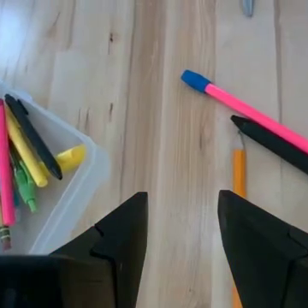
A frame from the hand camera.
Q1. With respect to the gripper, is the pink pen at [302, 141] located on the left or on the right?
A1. right

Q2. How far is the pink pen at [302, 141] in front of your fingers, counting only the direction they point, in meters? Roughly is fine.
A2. around 0.07 m

